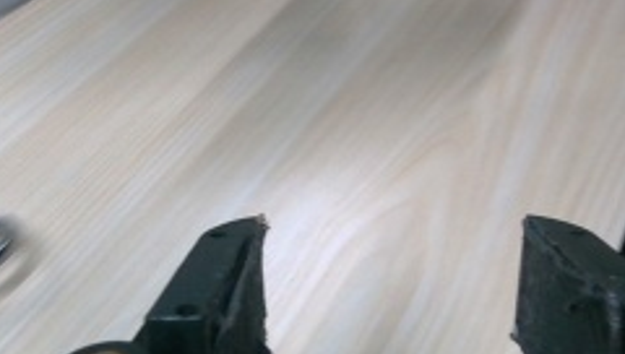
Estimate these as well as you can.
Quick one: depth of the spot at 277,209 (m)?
About 0.184 m.

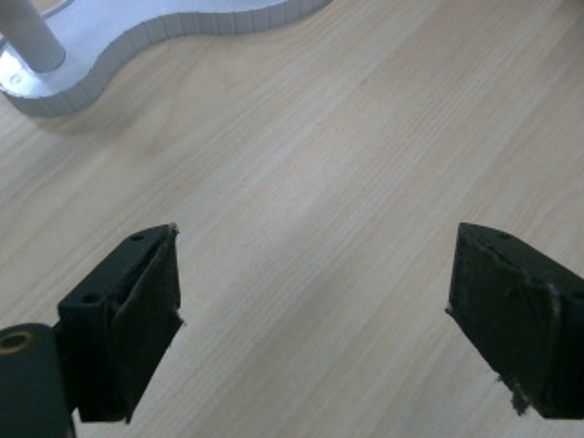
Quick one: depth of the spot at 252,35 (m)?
About 0.231 m.

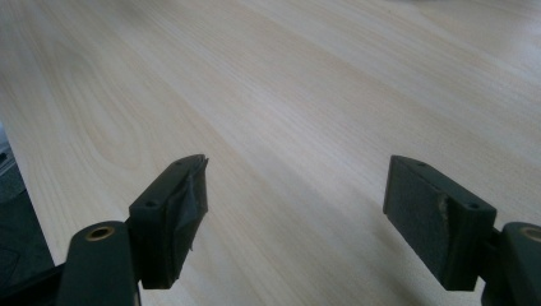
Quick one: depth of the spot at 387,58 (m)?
About 0.160 m.

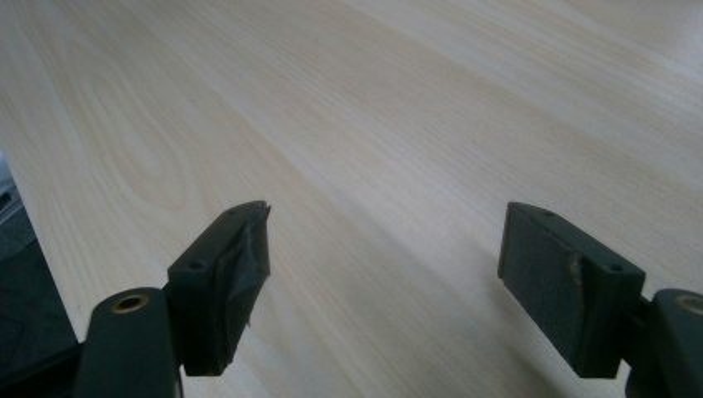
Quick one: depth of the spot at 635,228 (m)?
About 0.117 m.

